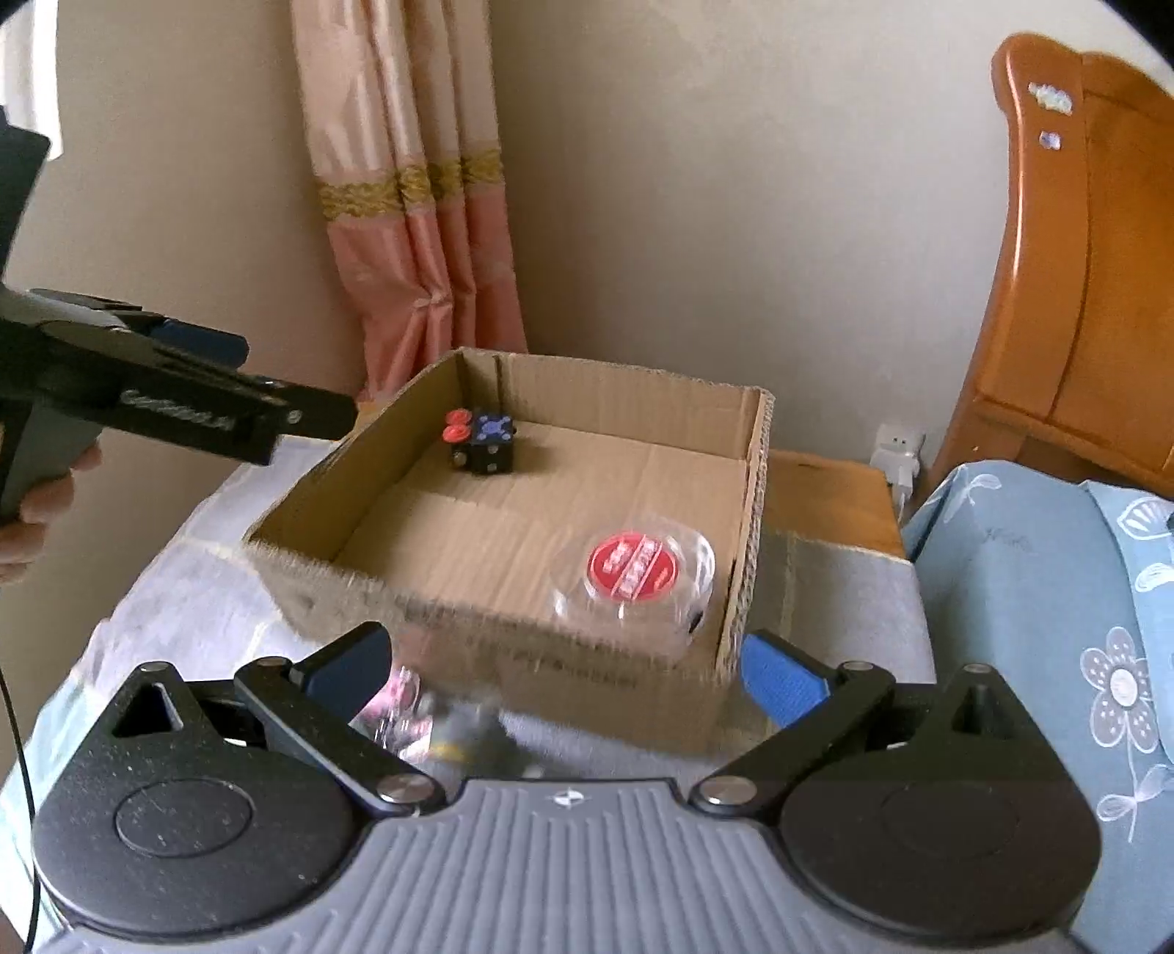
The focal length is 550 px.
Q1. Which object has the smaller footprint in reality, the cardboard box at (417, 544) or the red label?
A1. the red label

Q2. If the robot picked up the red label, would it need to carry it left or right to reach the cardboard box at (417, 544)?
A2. left

